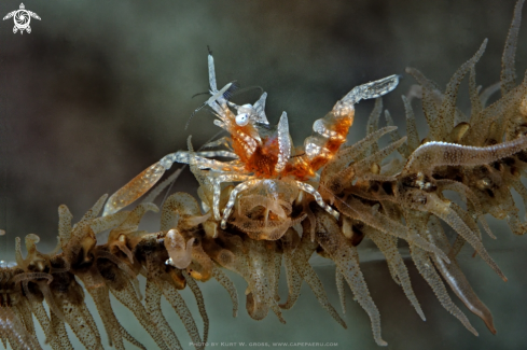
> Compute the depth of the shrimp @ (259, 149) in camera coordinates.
It's about 1.3 in away.
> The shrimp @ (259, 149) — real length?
I'd say 0.7 in.
